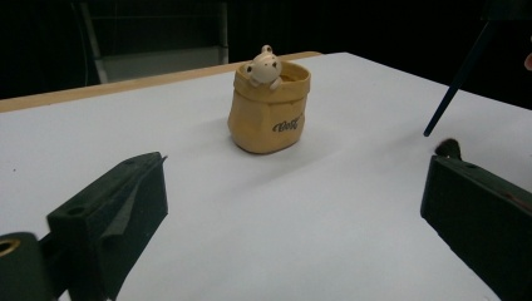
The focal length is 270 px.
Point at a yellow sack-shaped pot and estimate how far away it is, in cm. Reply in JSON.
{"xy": [266, 116], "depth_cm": 26.2}
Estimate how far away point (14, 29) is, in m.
1.243
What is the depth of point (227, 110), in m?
0.370
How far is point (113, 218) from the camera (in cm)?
6.3
